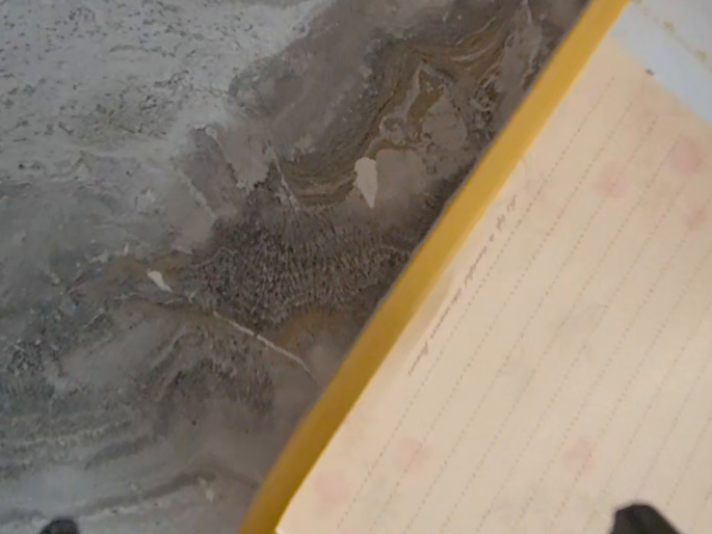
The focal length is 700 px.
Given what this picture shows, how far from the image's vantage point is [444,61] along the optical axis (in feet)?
0.629

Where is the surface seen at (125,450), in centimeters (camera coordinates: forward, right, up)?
(18.7, -5.9, -4.2)

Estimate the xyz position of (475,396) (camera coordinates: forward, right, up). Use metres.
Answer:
(0.199, 0.032, -0.031)

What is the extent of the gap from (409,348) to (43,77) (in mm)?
119

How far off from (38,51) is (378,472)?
0.452 ft

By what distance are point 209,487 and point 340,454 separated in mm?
34

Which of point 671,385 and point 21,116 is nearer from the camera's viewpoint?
point 21,116

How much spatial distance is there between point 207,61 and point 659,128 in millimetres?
127

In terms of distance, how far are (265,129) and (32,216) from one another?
2.50 inches

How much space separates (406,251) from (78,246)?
8.7 centimetres

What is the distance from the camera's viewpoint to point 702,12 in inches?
7.56

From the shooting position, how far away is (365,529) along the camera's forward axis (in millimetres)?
196

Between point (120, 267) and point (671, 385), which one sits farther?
point (671, 385)

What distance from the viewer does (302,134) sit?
18.8 centimetres

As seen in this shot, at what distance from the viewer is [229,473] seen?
0.191m

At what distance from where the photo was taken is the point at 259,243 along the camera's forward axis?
18.9 centimetres

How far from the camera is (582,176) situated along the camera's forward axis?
0.194 meters

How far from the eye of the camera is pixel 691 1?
191mm

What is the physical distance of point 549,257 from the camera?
0.646 ft

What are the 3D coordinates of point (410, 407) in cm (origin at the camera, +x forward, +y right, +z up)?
(19.6, 1.4, -3.4)
